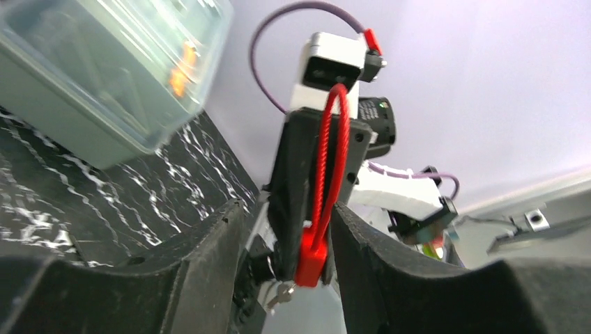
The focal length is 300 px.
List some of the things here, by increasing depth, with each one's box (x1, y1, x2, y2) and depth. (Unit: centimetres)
1. orange object: [294, 84, 351, 287], 20.6 cm
2. clear plastic bin: [0, 0, 232, 168], 34.7 cm
3. orange object: [169, 41, 197, 97], 37.0 cm

